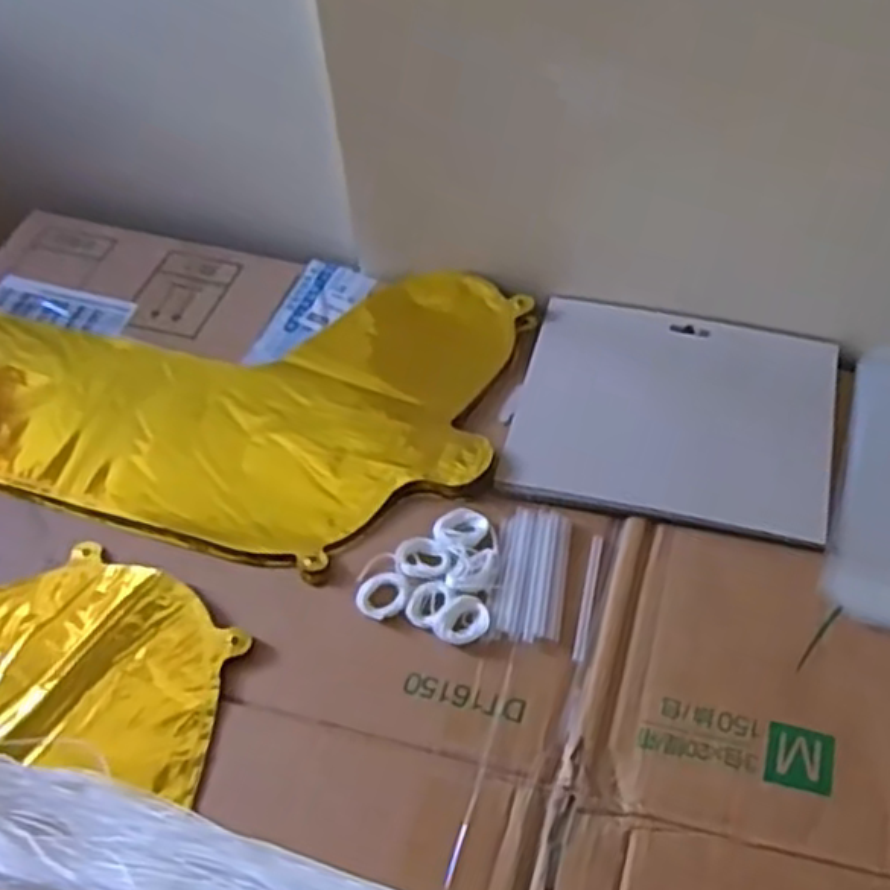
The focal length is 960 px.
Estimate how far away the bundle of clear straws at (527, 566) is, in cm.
52.4
